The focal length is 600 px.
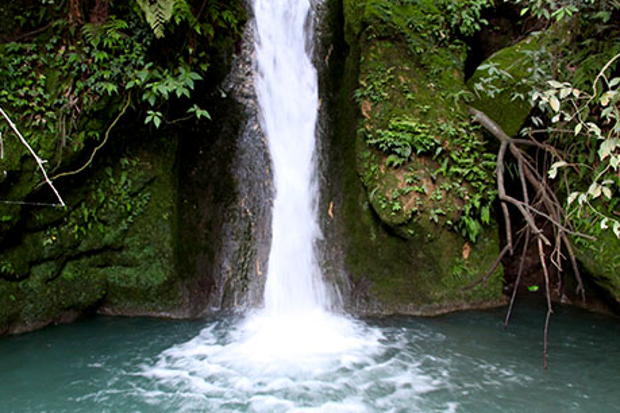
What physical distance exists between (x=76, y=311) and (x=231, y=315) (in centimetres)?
183

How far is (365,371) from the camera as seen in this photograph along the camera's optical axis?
19.1 ft

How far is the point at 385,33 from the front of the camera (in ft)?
24.7

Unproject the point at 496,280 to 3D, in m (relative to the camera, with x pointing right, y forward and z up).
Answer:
(2.34, 7.51, -0.92)

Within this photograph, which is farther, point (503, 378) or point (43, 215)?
point (43, 215)

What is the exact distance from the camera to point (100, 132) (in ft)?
22.6

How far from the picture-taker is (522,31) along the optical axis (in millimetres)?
8259

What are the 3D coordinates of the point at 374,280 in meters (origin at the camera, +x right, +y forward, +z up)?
(0.81, 7.47, -0.91)

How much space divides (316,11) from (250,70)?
136 centimetres

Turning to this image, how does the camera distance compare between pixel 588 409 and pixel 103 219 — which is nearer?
pixel 588 409

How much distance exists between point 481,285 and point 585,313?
127 centimetres

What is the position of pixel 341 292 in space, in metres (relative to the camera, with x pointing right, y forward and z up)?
(0.40, 7.63, -1.08)

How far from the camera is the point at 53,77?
665cm

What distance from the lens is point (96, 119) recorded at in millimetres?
6812

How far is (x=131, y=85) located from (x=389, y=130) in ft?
9.88

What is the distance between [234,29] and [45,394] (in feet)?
14.4

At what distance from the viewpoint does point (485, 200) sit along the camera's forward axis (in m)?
7.36

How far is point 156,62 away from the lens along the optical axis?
6997 millimetres

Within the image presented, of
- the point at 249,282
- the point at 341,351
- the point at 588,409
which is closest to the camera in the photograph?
the point at 588,409

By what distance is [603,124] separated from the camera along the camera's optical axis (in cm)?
696

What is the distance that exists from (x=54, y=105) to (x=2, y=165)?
0.84m

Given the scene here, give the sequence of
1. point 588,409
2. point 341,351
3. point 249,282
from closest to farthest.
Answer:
point 588,409
point 341,351
point 249,282

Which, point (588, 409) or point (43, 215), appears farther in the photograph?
point (43, 215)
